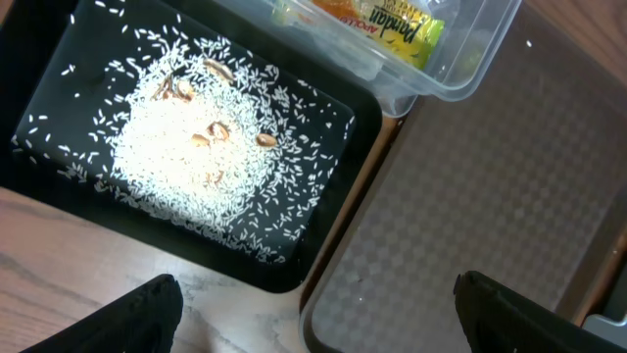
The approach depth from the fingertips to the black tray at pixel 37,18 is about 7.4 in.
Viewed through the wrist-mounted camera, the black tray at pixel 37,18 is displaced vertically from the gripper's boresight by 3.0 in up.
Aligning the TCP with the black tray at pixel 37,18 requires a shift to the left.
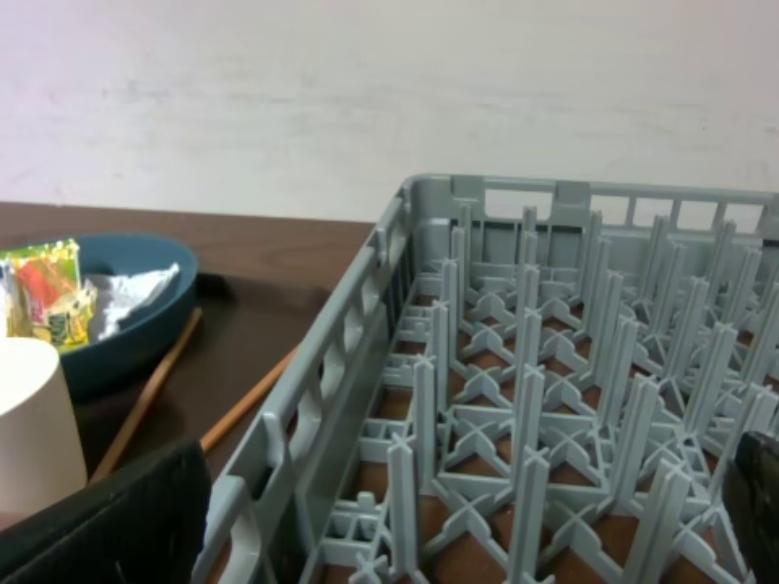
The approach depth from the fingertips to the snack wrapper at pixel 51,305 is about 11.2 in.
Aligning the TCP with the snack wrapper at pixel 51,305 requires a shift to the left.
